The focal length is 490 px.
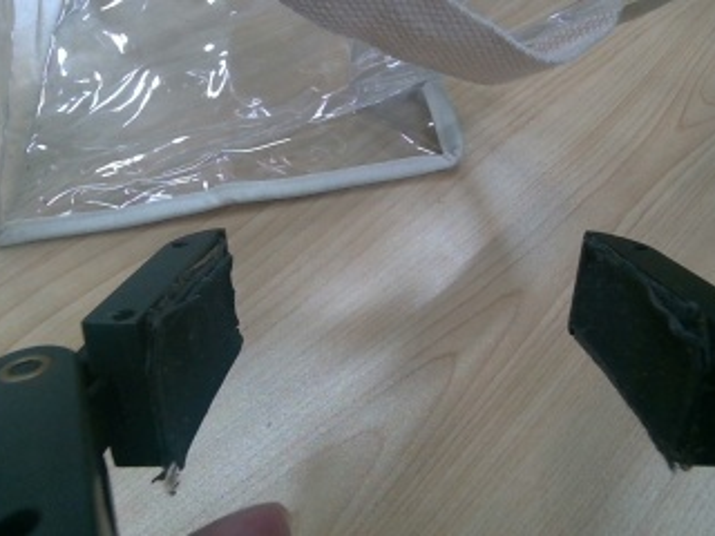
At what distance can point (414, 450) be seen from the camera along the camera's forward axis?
161 millimetres

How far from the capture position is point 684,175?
0.226 metres

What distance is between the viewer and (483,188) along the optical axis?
8.65 inches

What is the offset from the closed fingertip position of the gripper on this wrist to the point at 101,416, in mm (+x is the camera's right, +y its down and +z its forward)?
(-46, 27, -34)

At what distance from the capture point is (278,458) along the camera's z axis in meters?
0.159

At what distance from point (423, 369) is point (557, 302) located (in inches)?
2.43

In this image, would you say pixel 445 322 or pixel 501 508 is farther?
pixel 445 322

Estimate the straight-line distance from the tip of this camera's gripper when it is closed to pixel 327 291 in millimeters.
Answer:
88

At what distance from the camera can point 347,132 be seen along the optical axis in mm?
233

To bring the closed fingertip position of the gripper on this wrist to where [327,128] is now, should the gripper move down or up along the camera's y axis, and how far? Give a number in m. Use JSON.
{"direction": "up", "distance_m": 0.063}

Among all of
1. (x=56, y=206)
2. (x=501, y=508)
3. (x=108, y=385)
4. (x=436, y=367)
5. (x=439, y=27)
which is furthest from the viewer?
(x=56, y=206)

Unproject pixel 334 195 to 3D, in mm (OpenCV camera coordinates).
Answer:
(-10, -32, 217)

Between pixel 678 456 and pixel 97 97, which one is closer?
pixel 678 456

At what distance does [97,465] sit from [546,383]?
0.503ft

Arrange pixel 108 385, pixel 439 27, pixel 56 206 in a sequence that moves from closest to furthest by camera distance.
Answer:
pixel 108 385
pixel 439 27
pixel 56 206

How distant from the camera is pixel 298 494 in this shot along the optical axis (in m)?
0.154

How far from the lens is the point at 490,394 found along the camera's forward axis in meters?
0.170

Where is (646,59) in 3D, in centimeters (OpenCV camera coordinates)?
(16.7, -12.1, 27.2)

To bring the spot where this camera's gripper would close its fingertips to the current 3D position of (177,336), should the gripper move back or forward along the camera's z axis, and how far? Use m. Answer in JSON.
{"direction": "back", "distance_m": 0.027}

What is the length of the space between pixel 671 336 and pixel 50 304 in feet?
0.661

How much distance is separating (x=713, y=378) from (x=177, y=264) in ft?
0.296

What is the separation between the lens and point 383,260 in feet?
0.654

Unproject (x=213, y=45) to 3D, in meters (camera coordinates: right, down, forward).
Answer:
(-0.078, -0.121, 0.265)

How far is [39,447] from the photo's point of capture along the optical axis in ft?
0.186

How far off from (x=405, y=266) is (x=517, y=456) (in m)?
0.081

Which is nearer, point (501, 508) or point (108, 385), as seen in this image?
point (108, 385)

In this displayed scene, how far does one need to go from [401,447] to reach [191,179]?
0.470 ft
